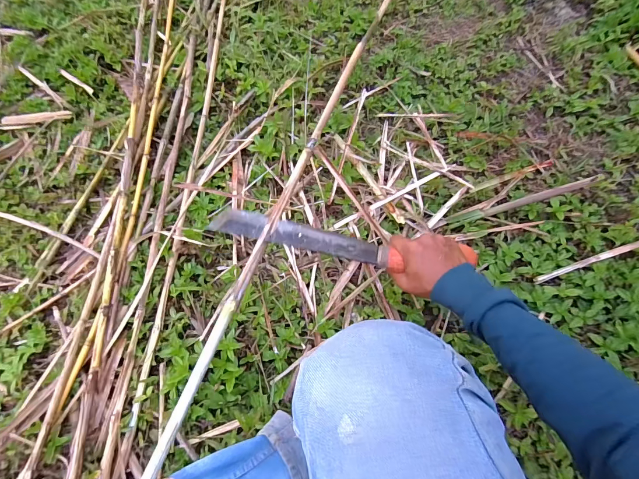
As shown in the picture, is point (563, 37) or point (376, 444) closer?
point (376, 444)

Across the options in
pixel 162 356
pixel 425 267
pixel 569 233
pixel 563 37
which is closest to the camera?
pixel 425 267

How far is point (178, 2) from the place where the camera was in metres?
1.003

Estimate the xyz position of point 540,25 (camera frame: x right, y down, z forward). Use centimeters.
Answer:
(59.8, -57.7, 93.2)

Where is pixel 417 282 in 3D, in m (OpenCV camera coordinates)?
(0.133, 0.059, 0.469)

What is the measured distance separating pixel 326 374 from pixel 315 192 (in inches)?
20.78

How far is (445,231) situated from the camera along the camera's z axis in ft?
2.216

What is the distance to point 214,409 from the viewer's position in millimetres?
553

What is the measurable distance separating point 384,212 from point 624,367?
46.5 centimetres

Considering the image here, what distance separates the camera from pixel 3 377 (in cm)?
57.7

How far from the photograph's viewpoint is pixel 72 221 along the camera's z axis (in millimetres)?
726

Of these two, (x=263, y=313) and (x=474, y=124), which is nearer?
(x=263, y=313)

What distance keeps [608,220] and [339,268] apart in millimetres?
528

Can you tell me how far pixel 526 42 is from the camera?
922 mm

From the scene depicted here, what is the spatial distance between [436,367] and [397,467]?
0.207 ft

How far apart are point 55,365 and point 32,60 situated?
857 mm

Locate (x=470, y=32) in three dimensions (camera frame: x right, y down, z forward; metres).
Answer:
(0.422, -0.579, 0.968)

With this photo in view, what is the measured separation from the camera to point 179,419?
1.210ft

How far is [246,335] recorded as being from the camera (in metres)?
0.621

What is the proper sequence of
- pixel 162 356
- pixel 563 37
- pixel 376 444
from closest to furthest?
pixel 376 444, pixel 162 356, pixel 563 37

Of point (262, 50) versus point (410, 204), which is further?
point (262, 50)

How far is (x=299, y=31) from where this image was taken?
3.138ft

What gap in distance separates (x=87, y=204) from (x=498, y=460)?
0.852 meters
